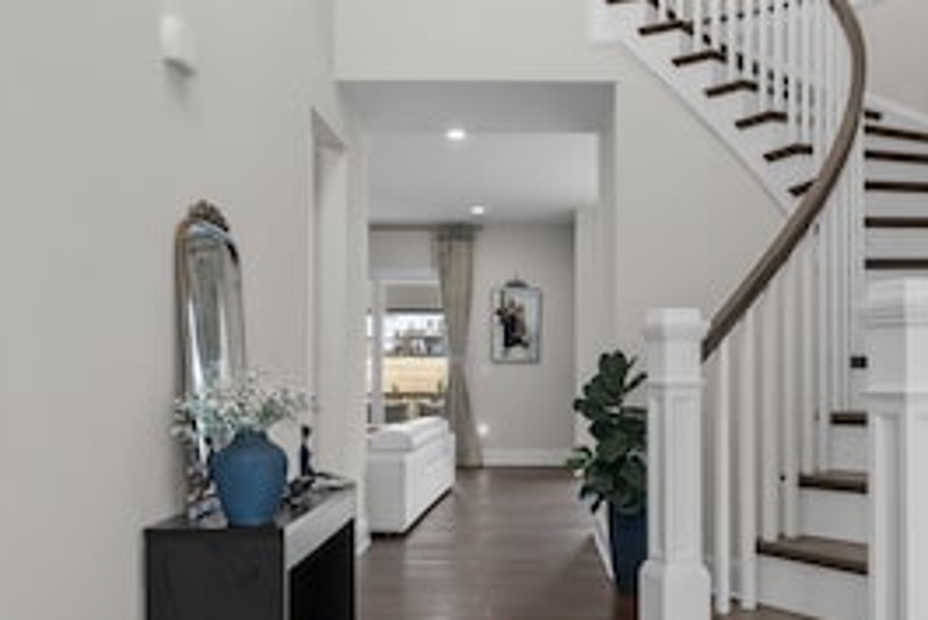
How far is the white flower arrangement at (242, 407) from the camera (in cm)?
316.0
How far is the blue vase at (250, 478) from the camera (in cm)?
296.7
